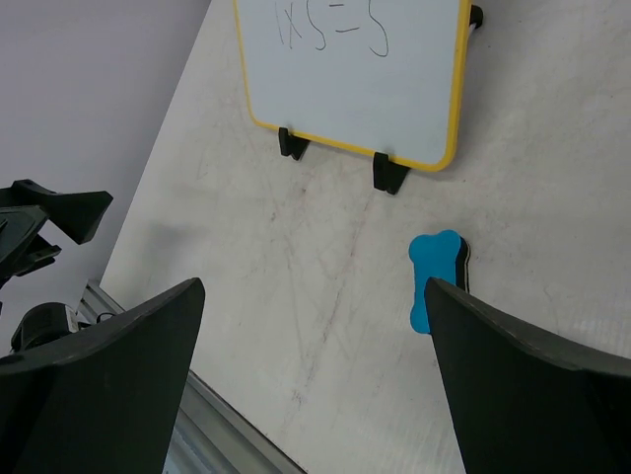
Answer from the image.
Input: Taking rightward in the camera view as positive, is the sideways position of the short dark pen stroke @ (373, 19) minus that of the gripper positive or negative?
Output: Positive
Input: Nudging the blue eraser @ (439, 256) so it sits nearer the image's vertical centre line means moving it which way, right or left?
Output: Left
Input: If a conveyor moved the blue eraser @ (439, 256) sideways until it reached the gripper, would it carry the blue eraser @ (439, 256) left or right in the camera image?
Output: Left
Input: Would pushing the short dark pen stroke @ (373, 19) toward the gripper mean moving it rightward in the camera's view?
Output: No
